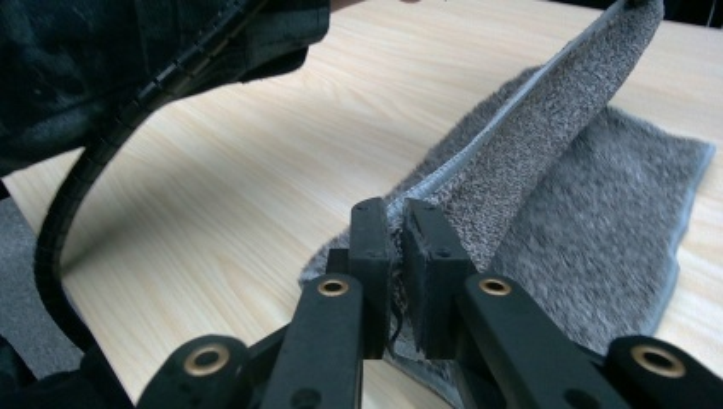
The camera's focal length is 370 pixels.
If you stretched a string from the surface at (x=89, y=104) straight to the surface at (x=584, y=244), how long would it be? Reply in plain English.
In the real scene, the surface at (x=89, y=104) and the surface at (x=584, y=244) are separated by 25.0 cm, point to point.
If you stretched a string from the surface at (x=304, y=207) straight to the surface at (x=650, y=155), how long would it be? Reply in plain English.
In the real scene, the surface at (x=304, y=207) and the surface at (x=650, y=155) are separated by 23.0 cm, point to point.
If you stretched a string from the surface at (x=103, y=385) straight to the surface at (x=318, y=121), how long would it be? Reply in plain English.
In the real scene, the surface at (x=103, y=385) and the surface at (x=318, y=121) are separated by 22.3 cm, point to point.
